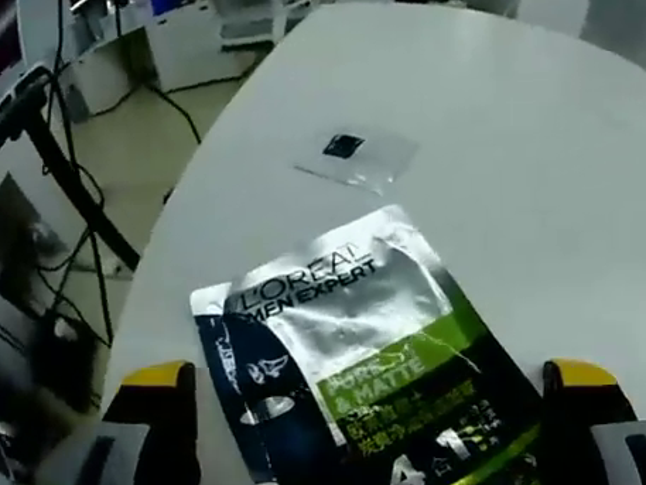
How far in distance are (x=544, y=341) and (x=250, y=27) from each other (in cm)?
172.7

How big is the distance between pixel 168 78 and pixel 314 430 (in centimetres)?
266.3

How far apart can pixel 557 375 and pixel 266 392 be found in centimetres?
11.3

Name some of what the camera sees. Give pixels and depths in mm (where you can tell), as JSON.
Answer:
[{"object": "small clear packet", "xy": [356, 154]}, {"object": "flat sachet", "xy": [375, 381], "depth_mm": 111}, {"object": "white table", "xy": [551, 174], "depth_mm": 170}]

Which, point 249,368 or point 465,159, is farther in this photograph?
point 465,159

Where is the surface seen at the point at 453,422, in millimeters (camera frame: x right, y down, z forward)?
(48, 72, 95)

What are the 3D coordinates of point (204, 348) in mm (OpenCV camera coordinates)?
(-58, 50, 129)

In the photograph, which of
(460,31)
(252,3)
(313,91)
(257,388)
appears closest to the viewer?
(257,388)

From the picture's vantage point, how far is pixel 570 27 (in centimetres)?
138.4

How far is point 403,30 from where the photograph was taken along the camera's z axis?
0.40 metres

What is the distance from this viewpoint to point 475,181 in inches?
6.81

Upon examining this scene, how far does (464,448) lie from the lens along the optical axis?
0.09 meters

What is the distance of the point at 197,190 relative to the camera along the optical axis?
19.9cm

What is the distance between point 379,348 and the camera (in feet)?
0.39

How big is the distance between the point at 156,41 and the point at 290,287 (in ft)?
8.45

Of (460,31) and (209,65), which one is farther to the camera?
(209,65)

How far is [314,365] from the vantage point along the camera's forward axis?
0.389 ft

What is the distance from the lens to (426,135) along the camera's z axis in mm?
207
